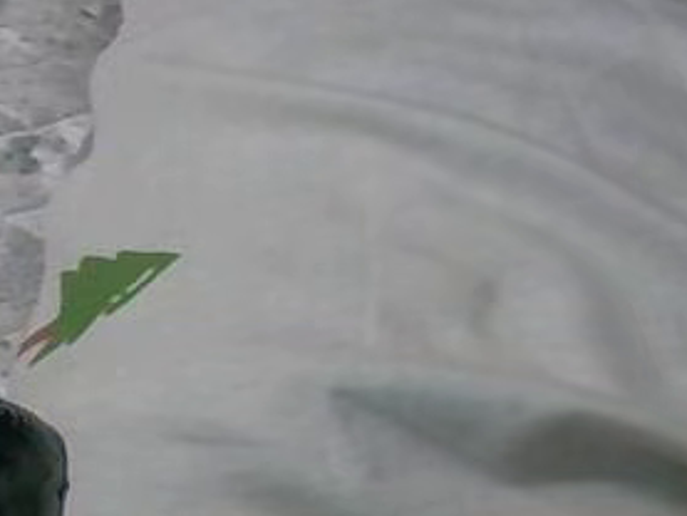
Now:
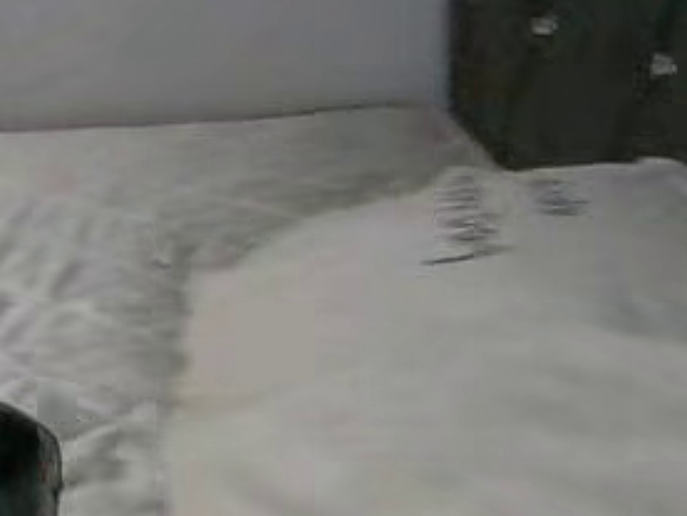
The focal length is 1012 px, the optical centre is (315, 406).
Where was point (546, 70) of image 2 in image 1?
out of view
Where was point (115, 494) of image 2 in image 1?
[27, 185]
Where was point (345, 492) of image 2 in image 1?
[280, 62]
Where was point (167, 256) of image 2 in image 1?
[95, 8]
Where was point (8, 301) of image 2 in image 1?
out of view
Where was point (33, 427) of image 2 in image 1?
on the gripper
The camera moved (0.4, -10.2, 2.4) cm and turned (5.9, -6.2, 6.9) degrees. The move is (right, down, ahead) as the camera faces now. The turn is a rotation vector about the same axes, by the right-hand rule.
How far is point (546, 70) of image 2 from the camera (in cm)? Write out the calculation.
Match in image 1: out of view, so can't triangulate
Depth by eye ≈ 90.5 cm
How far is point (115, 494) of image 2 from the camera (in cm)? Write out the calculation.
Match in image 1: (27, 185)
Lens distortion: small
Corrected for the turn = (27, 185) rotated by (-5.9, 6.2, -6.9) degrees = (128, 324)
Shift in y = 324 - 494 = -170 px
Pixels from centre = 324 - 406 = -82 px
Depth = (focal length × move down - pixels from centre × move ahead) / shift = (1012 × (-10.2) - (-82) × 2.4) / (-170) = (-10322.4 - (-196.8)) / (-170) = -10125.6 / (-170) = 59.6 cm
